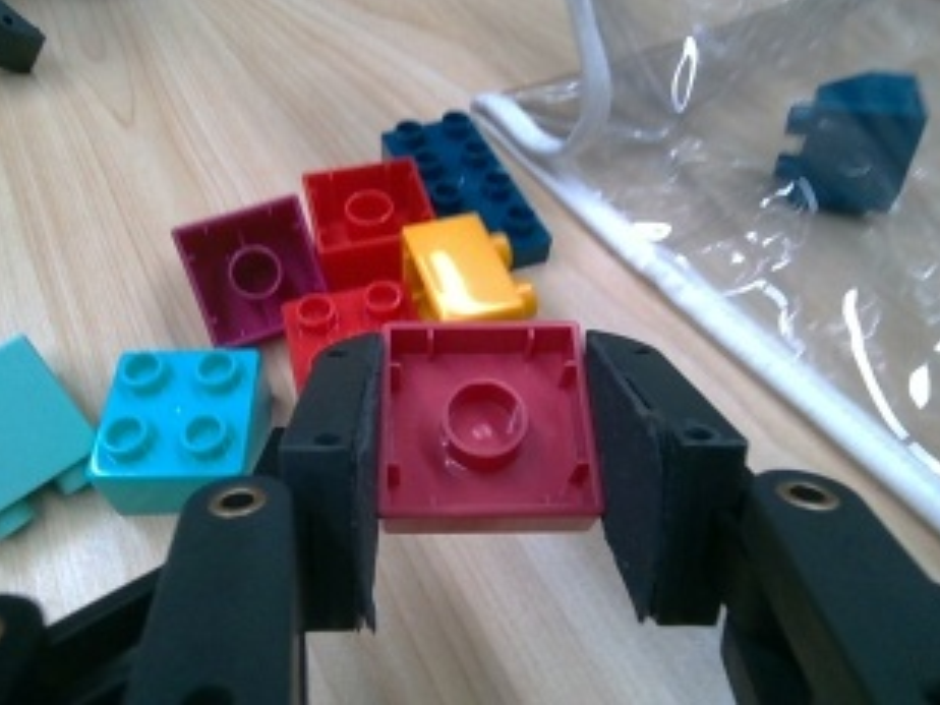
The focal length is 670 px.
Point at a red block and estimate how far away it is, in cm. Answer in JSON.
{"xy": [486, 462], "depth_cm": 9.0}
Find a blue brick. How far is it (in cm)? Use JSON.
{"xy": [465, 175], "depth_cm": 20.4}
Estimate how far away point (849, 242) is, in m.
0.20
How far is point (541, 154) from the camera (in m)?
0.21
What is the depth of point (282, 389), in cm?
16.8
